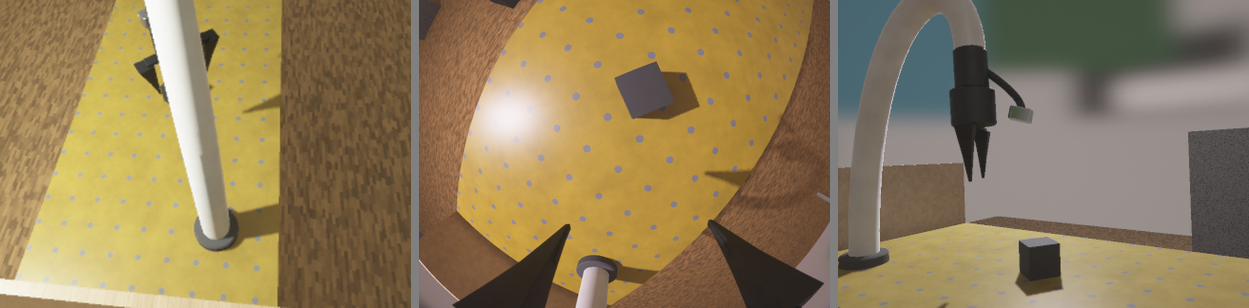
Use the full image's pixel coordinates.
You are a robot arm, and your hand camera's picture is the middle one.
[request] how far r the fingers from the cube
A rough figure will do.
[reply] about 151 millimeters
